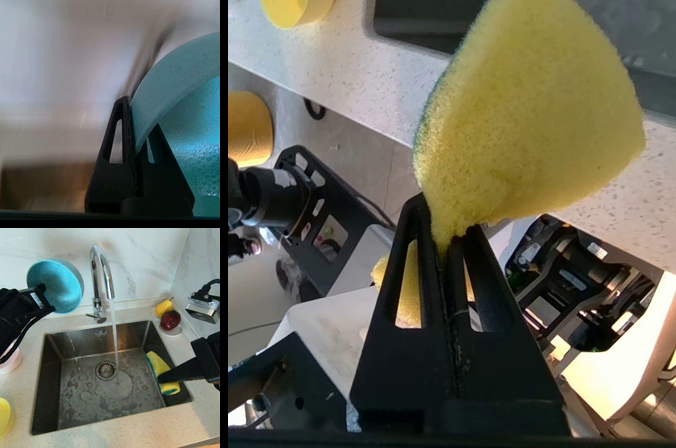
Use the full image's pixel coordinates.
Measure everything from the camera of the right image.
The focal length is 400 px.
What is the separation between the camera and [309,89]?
530 mm

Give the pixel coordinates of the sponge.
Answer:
(527,112)

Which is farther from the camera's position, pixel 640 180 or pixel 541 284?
pixel 541 284

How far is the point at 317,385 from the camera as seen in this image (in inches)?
10.21

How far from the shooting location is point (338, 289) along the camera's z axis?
1.821 ft

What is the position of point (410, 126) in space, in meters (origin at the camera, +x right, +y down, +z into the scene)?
(-0.047, -0.107, 0.434)

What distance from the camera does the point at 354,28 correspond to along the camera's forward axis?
0.45m

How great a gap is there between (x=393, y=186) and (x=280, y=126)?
3.084 feet

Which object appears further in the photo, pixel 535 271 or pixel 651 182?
pixel 535 271

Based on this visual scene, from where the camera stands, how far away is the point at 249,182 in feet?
1.72

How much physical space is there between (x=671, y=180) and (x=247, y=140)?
2.18m

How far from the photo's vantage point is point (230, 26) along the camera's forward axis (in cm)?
61.8

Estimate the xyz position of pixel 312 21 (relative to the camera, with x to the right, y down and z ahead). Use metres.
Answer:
(-0.165, -0.241, 0.455)

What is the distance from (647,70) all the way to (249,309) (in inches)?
69.97

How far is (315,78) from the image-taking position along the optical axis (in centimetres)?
51.4

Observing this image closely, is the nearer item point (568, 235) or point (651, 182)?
point (651, 182)

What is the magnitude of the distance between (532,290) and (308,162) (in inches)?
26.44

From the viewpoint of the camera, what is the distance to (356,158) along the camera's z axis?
185.1 cm
